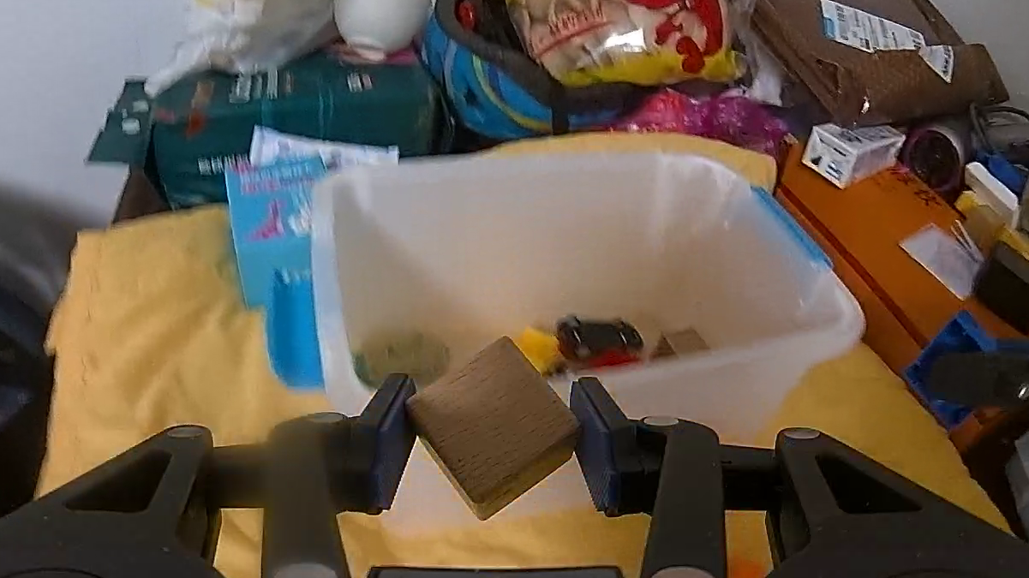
If an object sitting exactly at the photo's centre swapped places with the yellow cloth at 152,340, which way would the yellow cloth at 152,340 move, right or left? Return JSON.
=> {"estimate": "right"}
After a pan to centre the yellow cloth at 152,340 that stops halfway, on which side of centre does the yellow cloth at 152,340 remain, left or right? Return JSON.
=> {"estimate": "left"}
